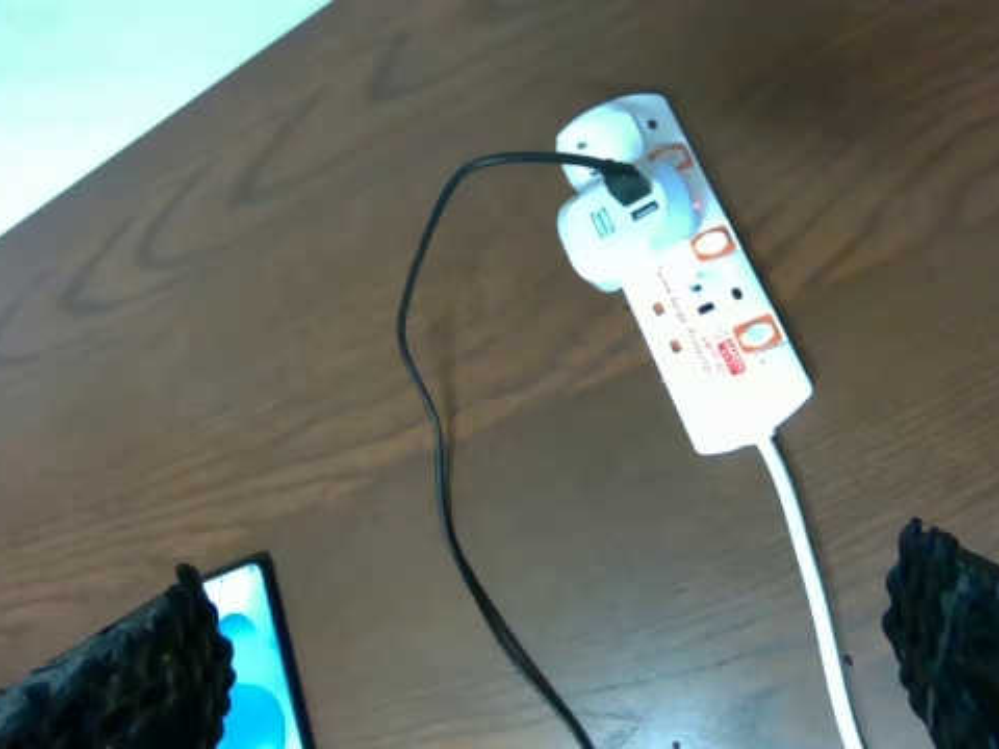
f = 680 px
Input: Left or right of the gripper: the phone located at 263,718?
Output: left
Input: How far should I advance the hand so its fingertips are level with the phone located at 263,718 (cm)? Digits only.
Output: 23.2
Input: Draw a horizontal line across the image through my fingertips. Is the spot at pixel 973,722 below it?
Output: yes
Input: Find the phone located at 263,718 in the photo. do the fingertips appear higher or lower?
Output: higher
